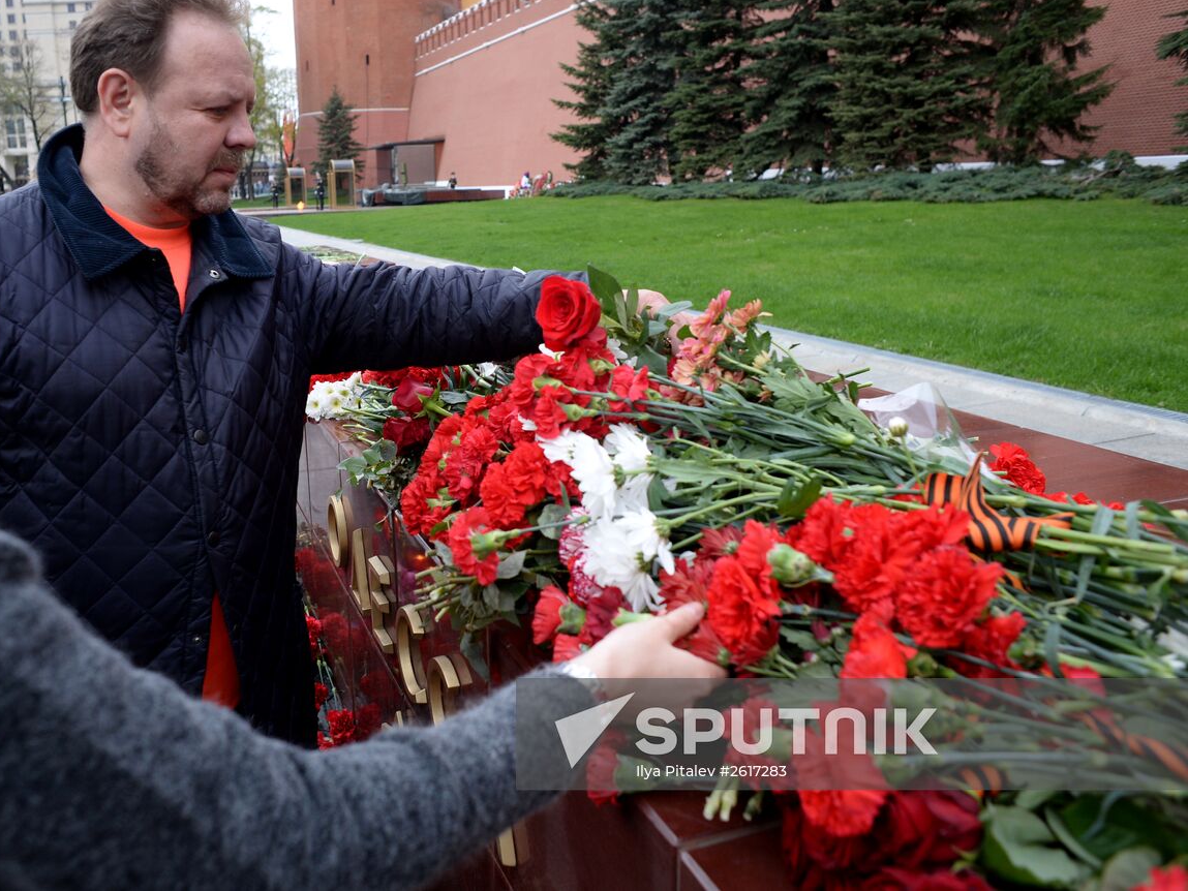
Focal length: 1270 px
1. Find the depth of the man in dark quilted jacket at pixel 153,355. Answer in m. A rough figure will do.
1.2
2. What distance is there between the orange and black st george ribbon at pixel 982,514 and the red carnation at pixel 745,597? Answer in m. A rough figure will do.
0.2
3. The orange and black st george ribbon at pixel 982,514 is how far from the camera? Answer in m. A rough figure will do.
0.9
4. the depth at the orange t-shirt at pixel 220,644? Answer in m. A rough figure will do.
1.3
5. When you look at this picture and think about how far things are from the camera, which would you say is nearer, the red carnation at pixel 745,597 or the spot at pixel 16,487?
red carnation at pixel 745,597
6. Give me the direct distance from the orange t-shirt at pixel 220,644 to the spot at pixel 91,690. Answer in m. A rough figure will do.
0.7
7. checking depth order, the spot at pixel 730,645 or the quilted jacket collar at pixel 113,238 nearer the camera?
spot at pixel 730,645
